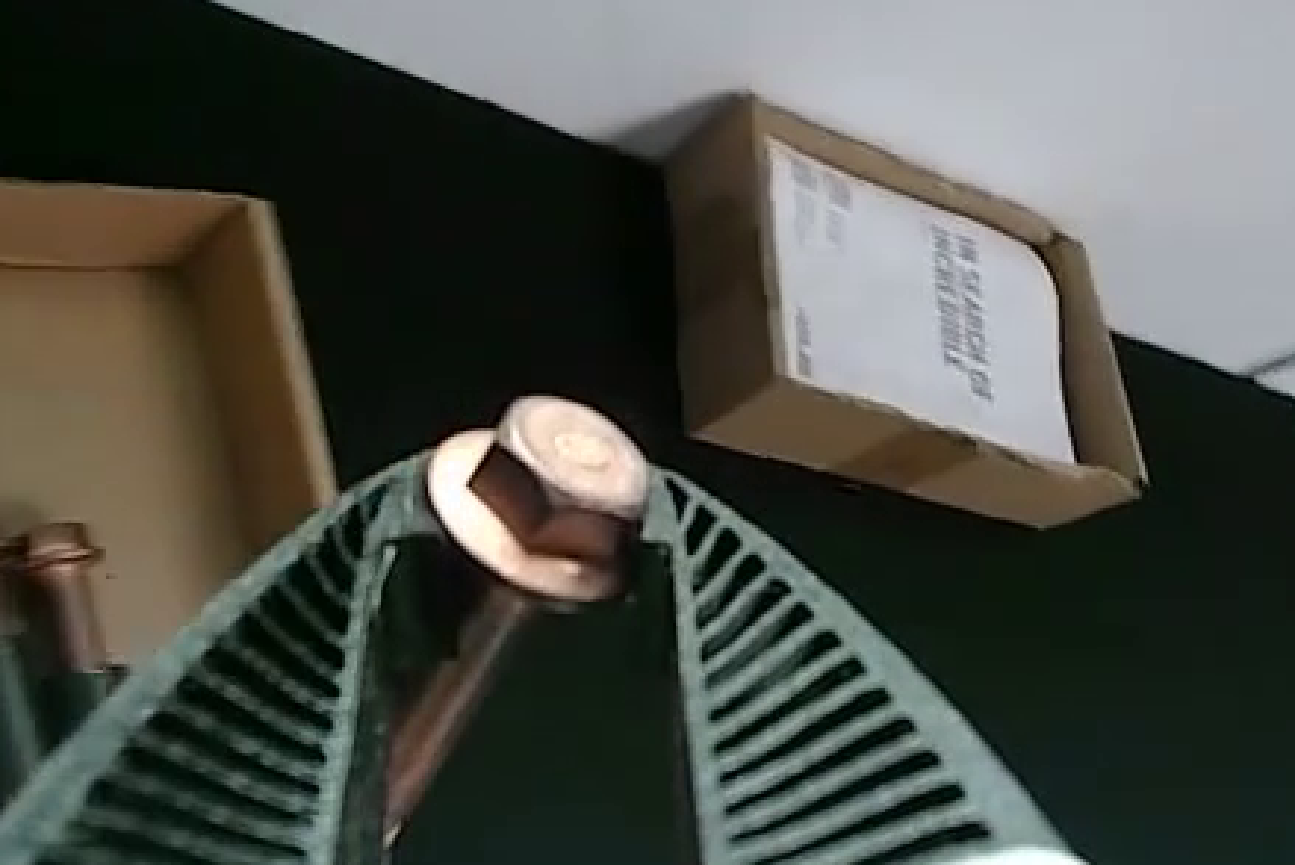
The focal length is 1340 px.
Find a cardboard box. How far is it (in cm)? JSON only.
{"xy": [747, 402], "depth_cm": 42.6}
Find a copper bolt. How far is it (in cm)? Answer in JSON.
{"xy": [60, 550], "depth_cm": 28.7}
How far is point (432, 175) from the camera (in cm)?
41.5
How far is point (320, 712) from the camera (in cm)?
9.5
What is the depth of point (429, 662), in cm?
12.3
